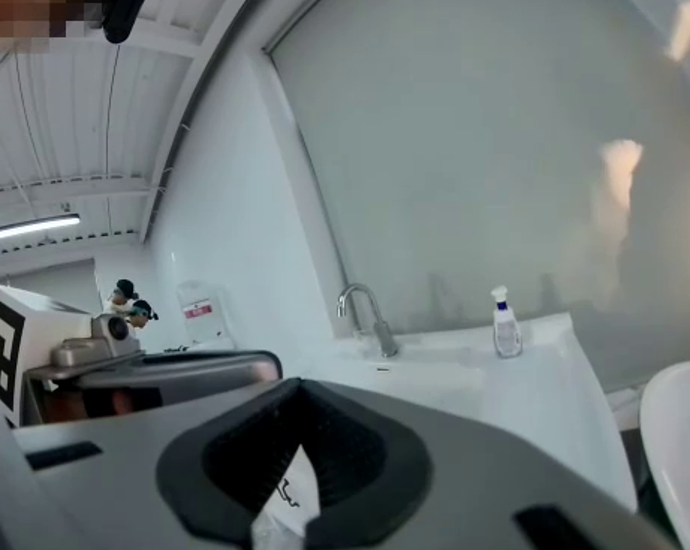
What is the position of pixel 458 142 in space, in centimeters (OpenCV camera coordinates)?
(37.6, -41.9, 64.3)

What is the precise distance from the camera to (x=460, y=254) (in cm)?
71.0

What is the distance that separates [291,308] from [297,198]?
49.2 centimetres

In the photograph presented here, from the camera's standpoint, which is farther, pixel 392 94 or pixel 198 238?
pixel 198 238

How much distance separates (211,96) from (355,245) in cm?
145.4

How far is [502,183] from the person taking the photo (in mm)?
601

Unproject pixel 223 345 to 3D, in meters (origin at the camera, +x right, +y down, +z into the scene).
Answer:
(-0.828, 0.502, 1.386)

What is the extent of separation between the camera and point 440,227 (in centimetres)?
73.1

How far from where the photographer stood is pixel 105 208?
1895 mm

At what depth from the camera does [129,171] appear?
1.605 metres

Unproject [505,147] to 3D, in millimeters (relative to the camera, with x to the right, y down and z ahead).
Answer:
(494, -377, 571)

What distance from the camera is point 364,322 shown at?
0.961m

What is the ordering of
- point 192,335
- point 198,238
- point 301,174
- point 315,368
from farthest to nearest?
1. point 198,238
2. point 192,335
3. point 301,174
4. point 315,368

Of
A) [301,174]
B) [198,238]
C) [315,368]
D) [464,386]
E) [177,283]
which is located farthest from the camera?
[177,283]

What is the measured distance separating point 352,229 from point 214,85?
1406mm

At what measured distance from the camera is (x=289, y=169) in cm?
89.0

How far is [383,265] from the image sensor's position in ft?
2.857

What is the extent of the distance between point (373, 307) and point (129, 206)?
3451 millimetres

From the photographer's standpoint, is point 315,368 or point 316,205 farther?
point 316,205

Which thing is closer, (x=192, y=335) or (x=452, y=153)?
(x=452, y=153)

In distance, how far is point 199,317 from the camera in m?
1.306

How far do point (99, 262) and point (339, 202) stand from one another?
4.076m

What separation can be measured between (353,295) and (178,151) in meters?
2.083
